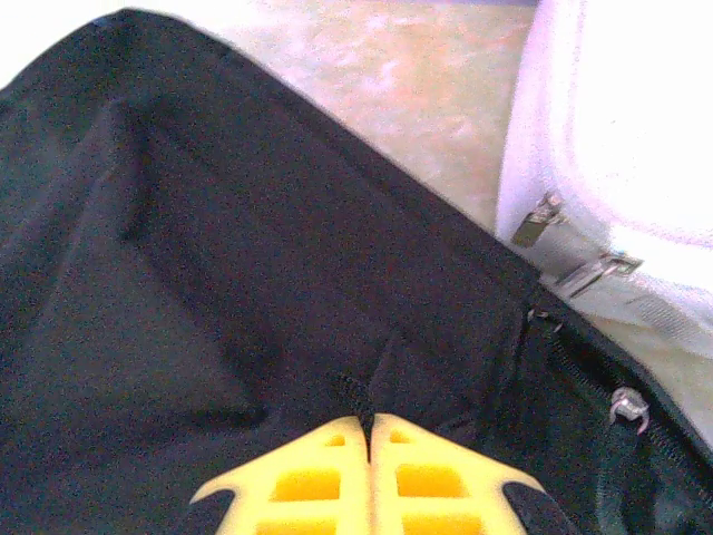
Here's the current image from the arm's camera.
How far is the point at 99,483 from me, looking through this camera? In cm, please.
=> About 18.6 cm
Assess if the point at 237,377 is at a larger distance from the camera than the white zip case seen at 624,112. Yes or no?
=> Yes
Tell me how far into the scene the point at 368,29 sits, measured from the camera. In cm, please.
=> About 31.8 cm
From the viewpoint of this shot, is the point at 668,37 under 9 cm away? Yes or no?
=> No
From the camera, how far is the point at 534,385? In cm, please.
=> About 18.9 cm
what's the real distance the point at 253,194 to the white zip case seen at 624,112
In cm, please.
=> About 17.1 cm
